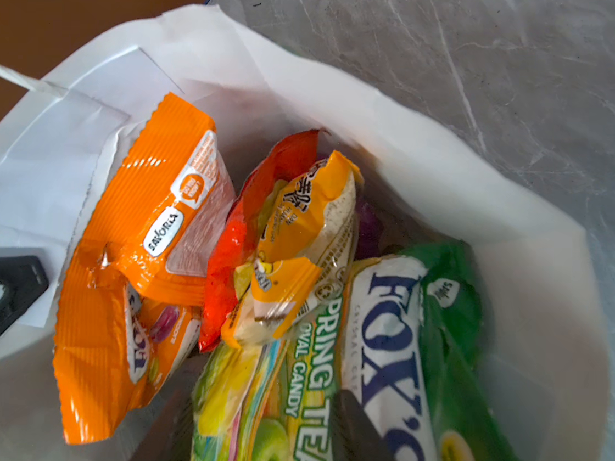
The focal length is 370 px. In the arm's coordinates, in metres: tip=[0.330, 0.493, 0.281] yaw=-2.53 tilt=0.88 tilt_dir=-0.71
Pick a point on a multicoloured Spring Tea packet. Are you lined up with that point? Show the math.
Multicoloured Spring Tea packet: pixel (260, 449)
Going straight down, the gripper lands at: (294, 399)
Error right in the picture ≈ -0.013 m
Error up in the picture ≈ -0.014 m
Picture right, in the arm's axes = (cos(yaw), sin(yaw)) = (cos(-2.53), sin(-2.53)) = (-0.819, -0.574)
Picture up, in the arm's axes = (-sin(yaw), cos(yaw)) = (0.574, -0.819)
Move = error right × picture right + error up × picture up = -0.013 × (-0.819, -0.574) + (-0.014) × (0.574, -0.819) = (0.003, 0.019) m
Goal = tip + move = (0.330, 0.493) + (0.003, 0.019) = (0.333, 0.512) m
Distance to move = √(0.003² + 0.019²) = 0.019 m
Lined up (within 0.02 m)? 0.019 < 0.02, so yes
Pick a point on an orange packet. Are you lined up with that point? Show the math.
Orange packet: pixel (139, 221)
Going straight down, the gripper lands at: (294, 399)
Error right in the picture ≈ -0.060 m
Error up in the picture ≈ 0.061 m
Picture right, in the arm's axes = (cos(yaw), sin(yaw)) = (cos(-2.53), sin(-2.53)) = (-0.819, -0.574)
Picture up, in the arm's axes = (-sin(yaw), cos(yaw)) = (0.574, -0.819)
Move = error right × picture right + error up × picture up = -0.060 × (-0.819, -0.574) + 0.061 × (0.574, -0.819) = (0.084, -0.016) m
Goal = tip + move = (0.330, 0.493) + (0.084, -0.016) = (0.414, 0.477) m
Distance to move = √(0.084² + (-0.016)²) = 0.086 m
Lined up (within 0.02 m)? 0.086 ≥ 0.02, so no
